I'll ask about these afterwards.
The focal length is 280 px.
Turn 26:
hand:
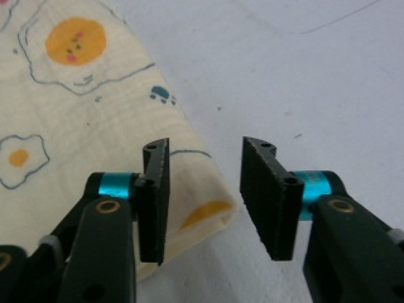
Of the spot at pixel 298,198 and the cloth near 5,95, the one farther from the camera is the cloth near 5,95.
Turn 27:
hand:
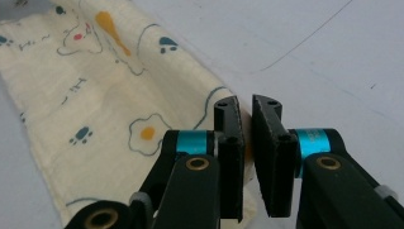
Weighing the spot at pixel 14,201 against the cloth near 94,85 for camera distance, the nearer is the spot at pixel 14,201.
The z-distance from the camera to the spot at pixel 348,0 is 19cm.
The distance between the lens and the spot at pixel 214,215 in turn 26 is 11cm.
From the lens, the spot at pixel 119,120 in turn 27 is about 18cm away.
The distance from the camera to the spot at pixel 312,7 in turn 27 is 20cm.
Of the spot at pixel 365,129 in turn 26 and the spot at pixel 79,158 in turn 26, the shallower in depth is the spot at pixel 79,158 in turn 26.
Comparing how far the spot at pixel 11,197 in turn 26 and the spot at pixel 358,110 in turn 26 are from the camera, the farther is the spot at pixel 358,110 in turn 26.
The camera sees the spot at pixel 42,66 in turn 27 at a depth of 24cm.
